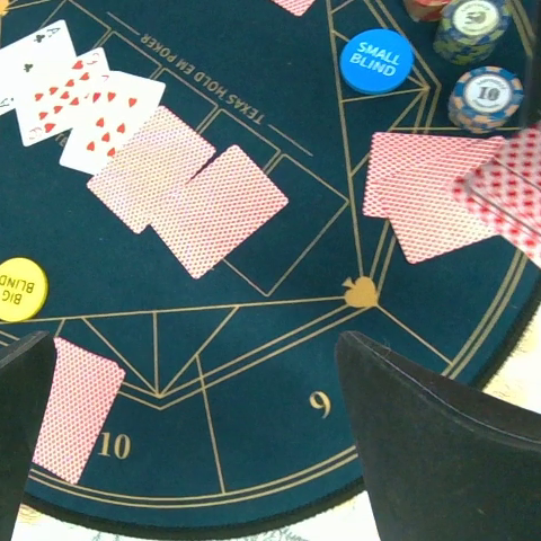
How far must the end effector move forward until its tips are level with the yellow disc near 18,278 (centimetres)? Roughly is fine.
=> 16 centimetres
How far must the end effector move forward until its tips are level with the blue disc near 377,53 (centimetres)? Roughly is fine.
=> 27 centimetres
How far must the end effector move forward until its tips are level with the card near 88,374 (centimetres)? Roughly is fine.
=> 9 centimetres
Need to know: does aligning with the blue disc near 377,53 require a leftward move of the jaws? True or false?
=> False
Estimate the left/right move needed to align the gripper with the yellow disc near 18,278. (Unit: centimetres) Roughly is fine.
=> 14 centimetres left
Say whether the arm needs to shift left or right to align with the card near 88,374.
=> Left
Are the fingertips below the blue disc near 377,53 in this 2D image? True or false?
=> True
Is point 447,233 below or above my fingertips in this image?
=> Above
